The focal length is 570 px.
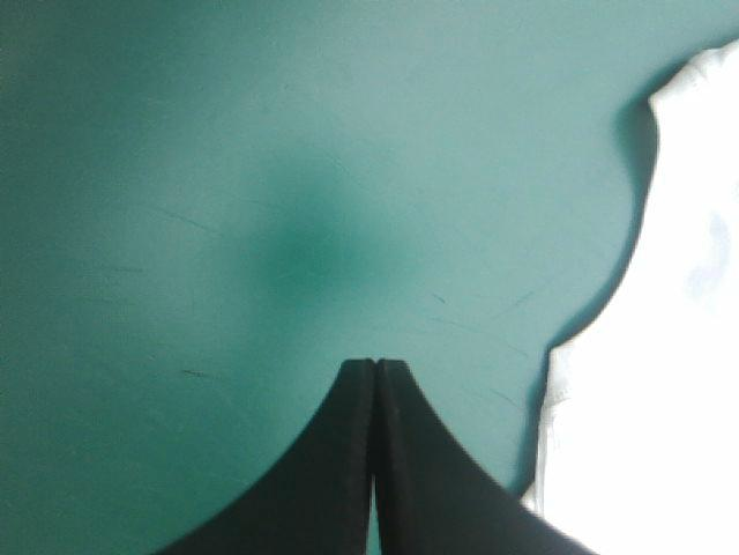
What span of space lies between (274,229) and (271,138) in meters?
0.036

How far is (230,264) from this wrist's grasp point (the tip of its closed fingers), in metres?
0.125

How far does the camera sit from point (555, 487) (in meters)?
0.262

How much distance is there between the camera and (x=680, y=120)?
0.791ft

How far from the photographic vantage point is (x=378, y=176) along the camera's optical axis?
232 mm

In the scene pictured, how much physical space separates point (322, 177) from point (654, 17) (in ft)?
0.495

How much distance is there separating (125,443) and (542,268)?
18.8 centimetres

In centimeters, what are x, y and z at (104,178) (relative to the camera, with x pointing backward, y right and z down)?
(-21.9, -10.1, -2.7)

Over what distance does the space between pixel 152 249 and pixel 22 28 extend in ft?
0.298

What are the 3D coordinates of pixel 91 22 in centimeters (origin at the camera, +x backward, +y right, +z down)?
(-21.2, -10.2, -8.4)

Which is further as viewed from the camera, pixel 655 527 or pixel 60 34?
pixel 655 527

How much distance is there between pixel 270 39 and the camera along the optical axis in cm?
21.9

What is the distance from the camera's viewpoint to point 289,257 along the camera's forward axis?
0.233 meters

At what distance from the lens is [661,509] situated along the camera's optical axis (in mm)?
273

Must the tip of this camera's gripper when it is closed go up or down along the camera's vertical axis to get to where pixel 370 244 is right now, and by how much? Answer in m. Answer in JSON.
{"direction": "up", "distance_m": 0.035}

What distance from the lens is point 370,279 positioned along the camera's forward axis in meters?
0.238

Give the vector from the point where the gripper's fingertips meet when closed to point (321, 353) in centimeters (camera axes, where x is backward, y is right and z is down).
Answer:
(-11.8, -2.1, 1.1)

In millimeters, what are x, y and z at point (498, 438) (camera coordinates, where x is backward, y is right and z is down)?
(-256, 58, 84)

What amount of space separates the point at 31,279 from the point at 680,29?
0.278m

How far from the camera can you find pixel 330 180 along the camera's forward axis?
0.754ft

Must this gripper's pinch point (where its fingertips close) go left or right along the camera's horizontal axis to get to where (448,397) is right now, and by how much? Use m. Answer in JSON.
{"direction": "right", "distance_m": 0.034}

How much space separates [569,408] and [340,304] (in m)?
0.114

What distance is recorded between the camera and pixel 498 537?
62 mm
